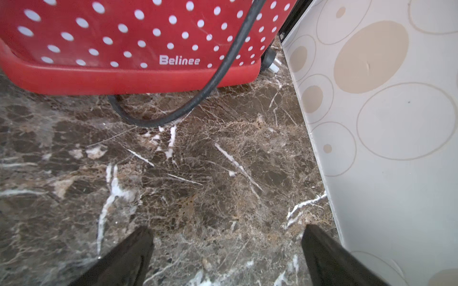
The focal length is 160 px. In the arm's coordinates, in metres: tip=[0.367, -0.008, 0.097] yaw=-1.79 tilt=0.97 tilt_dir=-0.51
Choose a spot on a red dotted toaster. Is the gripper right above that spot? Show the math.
Red dotted toaster: at (129, 44)
Where the gripper would land: (197, 229)
Gap right in the picture ≈ -0.088 m
Gap up in the picture ≈ 0.134 m
Picture right, in the arm's axes = (cos(yaw), sin(yaw)) = (cos(-1.79), sin(-1.79)) = (-0.217, -0.976)
Picture up, in the arm's axes = (-sin(yaw), cos(yaw)) = (0.976, -0.217)
Move = gap right × picture right + gap up × picture up = -0.088 × (-0.217, -0.976) + 0.134 × (0.976, -0.217) = (0.150, 0.057) m
Target = tip + move = (0.367, -0.008) + (0.150, 0.057) = (0.517, 0.049) m
Length of the move = √(0.150² + 0.057²) = 0.160 m
Lined up (within 0.02 m)? 0.160 ≥ 0.02, so no
